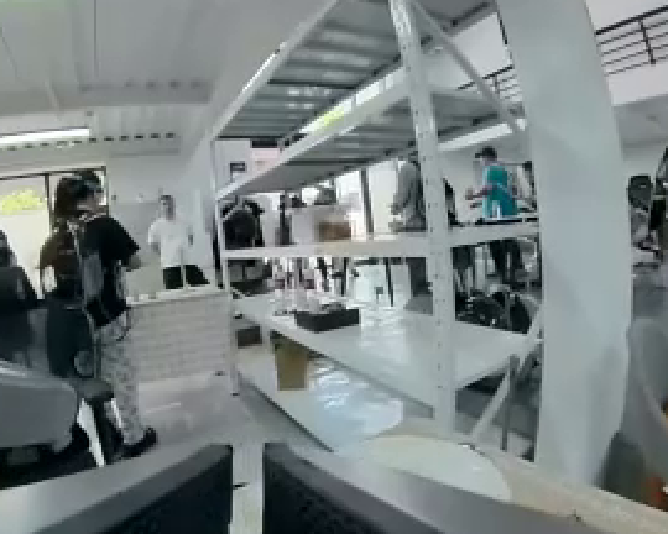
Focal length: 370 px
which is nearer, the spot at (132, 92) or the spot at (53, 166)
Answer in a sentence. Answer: That's the spot at (132, 92).
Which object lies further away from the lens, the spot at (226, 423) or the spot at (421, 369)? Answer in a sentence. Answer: My answer is the spot at (226, 423).
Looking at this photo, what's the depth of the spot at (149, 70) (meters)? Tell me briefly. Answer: About 2.93 meters from the camera.
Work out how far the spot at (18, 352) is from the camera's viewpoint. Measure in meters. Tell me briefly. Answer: Around 0.93 meters.
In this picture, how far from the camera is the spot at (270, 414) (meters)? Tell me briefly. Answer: 2.13 meters or so.
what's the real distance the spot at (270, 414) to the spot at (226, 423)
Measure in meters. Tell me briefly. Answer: Approximately 0.27 meters.
